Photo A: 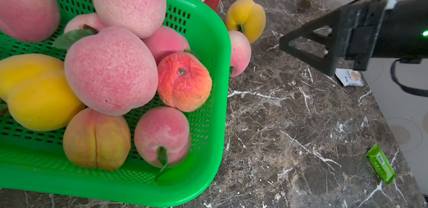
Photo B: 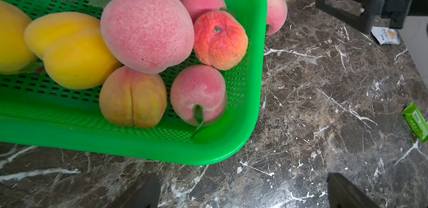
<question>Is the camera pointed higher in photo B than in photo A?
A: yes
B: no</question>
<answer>B</answer>
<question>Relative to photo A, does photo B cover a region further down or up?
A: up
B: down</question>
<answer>B</answer>
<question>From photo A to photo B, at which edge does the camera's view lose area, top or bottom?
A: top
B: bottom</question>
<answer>A</answer>
